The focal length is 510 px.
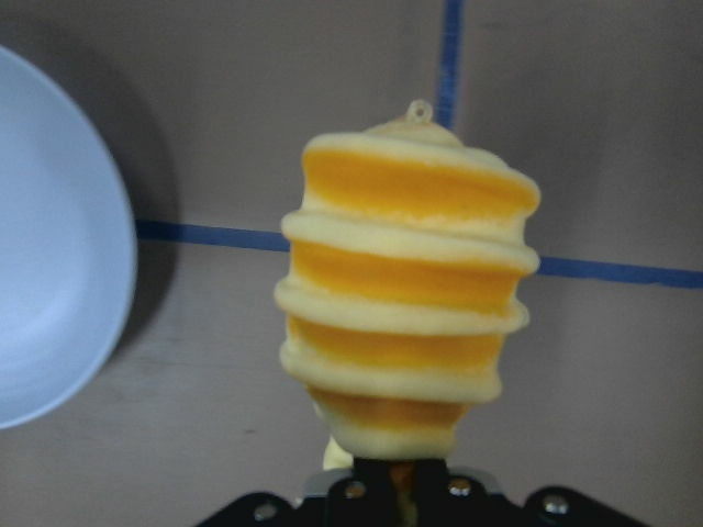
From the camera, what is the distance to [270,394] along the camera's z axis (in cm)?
28.1

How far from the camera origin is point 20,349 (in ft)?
0.91

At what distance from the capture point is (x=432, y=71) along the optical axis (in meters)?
0.26

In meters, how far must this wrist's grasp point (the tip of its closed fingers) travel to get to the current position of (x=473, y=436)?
0.14

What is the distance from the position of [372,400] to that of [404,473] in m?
0.02

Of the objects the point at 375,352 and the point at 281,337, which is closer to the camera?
the point at 375,352

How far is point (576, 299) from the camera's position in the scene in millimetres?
273

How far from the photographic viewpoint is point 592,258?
270 mm

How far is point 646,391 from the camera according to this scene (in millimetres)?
281

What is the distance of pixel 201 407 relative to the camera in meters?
0.28

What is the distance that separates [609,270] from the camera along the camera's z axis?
0.27m

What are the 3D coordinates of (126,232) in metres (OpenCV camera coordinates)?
(-0.117, -0.014, 0.257)

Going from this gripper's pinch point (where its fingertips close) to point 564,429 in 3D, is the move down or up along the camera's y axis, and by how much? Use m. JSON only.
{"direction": "down", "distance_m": 0.035}

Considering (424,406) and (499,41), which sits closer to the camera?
(424,406)

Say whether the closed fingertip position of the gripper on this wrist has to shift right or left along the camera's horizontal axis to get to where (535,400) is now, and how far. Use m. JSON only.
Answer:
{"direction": "right", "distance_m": 0.088}

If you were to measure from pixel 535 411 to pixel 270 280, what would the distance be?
0.16m

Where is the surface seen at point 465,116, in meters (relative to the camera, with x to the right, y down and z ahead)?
(0.055, -0.073, 0.259)

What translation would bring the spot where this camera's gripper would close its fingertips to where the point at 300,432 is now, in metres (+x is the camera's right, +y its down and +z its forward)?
(-0.043, 0.037, 0.125)

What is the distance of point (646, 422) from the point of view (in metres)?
0.28

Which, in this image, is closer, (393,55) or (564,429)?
(393,55)

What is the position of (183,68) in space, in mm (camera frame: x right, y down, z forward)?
(-88, -97, 256)

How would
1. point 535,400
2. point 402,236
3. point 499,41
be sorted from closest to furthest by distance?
point 402,236
point 499,41
point 535,400

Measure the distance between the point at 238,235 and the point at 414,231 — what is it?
17.7cm

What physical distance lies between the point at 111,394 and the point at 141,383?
18 mm

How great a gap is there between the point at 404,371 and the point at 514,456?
0.21 m

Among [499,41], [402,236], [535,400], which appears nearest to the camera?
[402,236]

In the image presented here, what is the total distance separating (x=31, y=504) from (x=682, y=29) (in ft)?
1.44
